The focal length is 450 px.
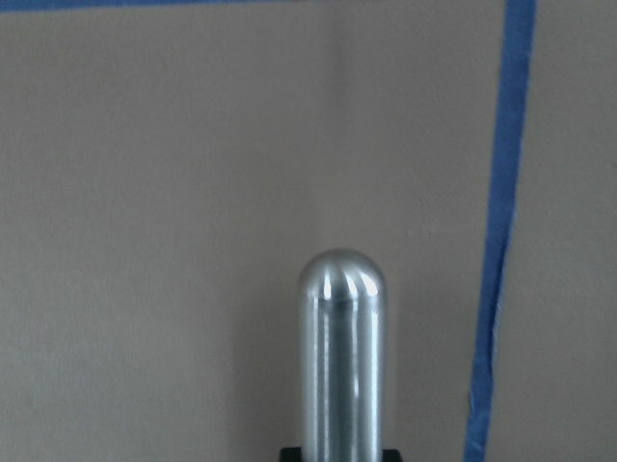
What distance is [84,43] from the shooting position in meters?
0.155

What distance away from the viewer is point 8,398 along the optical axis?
20.5 centimetres

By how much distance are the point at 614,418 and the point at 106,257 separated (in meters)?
0.227

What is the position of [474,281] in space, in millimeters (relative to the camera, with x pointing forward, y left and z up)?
(177, -66, -19)

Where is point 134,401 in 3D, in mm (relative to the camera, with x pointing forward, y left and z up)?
(202, 79, -76)

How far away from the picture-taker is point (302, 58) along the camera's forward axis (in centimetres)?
15.4

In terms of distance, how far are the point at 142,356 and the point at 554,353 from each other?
0.573ft

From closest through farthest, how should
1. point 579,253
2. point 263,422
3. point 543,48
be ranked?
point 543,48 → point 579,253 → point 263,422

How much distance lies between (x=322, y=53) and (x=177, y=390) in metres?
0.152

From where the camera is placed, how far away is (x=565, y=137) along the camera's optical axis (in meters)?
0.159

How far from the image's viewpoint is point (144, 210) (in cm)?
17.2

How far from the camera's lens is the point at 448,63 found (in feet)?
0.502

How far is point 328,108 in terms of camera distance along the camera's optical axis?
0.159 metres

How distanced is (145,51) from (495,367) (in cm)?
18.4

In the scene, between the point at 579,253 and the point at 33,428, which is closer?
the point at 579,253

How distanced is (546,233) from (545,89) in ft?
0.173

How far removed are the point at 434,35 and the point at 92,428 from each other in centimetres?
22.1

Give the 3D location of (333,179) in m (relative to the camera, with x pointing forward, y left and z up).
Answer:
(0.167, -0.009, 0.020)

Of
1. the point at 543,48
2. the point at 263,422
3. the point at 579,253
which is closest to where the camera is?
the point at 543,48

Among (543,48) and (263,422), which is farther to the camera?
(263,422)

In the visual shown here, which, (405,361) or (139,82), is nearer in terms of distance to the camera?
(139,82)

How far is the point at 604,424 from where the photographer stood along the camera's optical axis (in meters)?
0.196

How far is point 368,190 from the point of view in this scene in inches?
6.59
